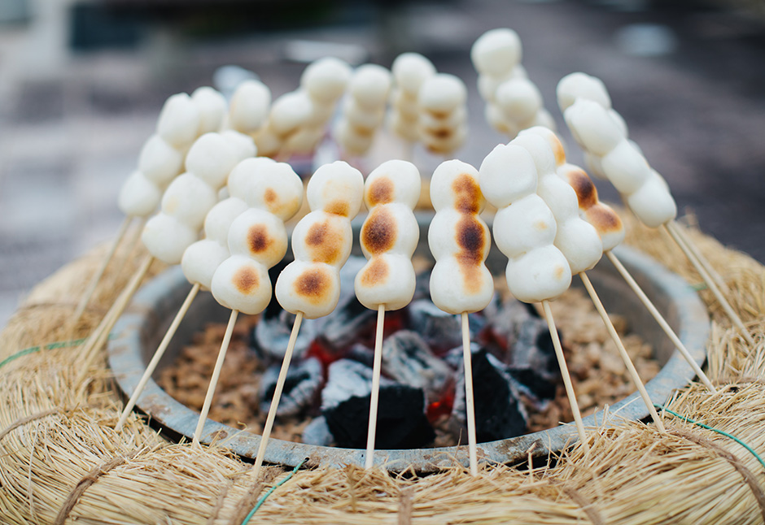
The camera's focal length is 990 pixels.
the cluster of dumplings seen at [614, 149] long side (centimetres)	10.7
width (the round dough ball seen at [507, 175]) (centimetres)	3.4
